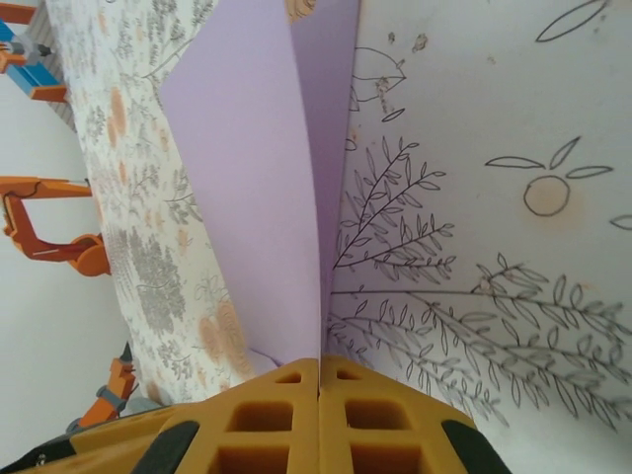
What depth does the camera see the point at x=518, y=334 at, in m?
Maybe 0.086 m.
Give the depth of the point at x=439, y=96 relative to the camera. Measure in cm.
Roughly 9.0 cm from the viewpoint.
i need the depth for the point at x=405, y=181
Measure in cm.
The camera is 10.2 cm from the point at x=405, y=181.
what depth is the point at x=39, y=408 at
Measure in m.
It's 0.514 m away.
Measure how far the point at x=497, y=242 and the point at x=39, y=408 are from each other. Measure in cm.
Straight line: 63.5 cm.
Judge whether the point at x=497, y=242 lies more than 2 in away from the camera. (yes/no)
Yes.
